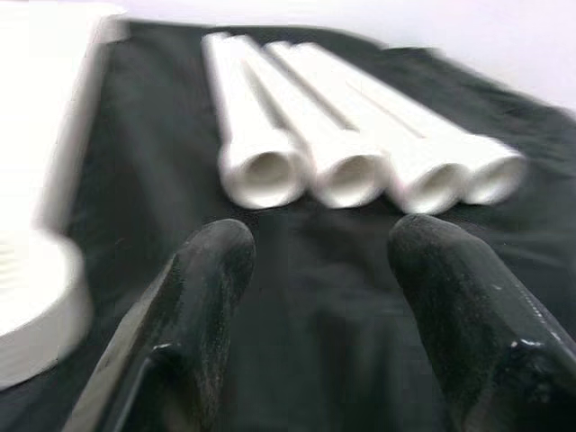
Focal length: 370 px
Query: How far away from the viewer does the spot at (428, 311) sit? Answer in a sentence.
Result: In camera coordinates, the spot at (428, 311) has a depth of 7.8 centimetres.
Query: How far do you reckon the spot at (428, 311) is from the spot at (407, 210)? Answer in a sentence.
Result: The spot at (428, 311) and the spot at (407, 210) sit about 21.5 centimetres from each other.
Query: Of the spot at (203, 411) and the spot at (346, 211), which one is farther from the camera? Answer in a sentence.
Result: Comparing the spot at (346, 211) with the spot at (203, 411), the object at greater depth is the spot at (346, 211).
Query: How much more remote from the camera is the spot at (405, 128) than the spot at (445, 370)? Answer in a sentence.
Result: Relative to the camera, the spot at (405, 128) is deeper than the spot at (445, 370) by 25.8 centimetres.
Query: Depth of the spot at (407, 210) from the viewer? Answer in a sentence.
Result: Along the camera's viewing axis, the spot at (407, 210) is 28.3 centimetres out.
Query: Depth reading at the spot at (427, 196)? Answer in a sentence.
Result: From where the picture was taken, the spot at (427, 196) is about 28.0 centimetres away.
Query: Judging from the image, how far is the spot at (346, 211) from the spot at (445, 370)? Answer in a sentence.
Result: Measured point to point, the spot at (346, 211) and the spot at (445, 370) are 22.3 centimetres apart.
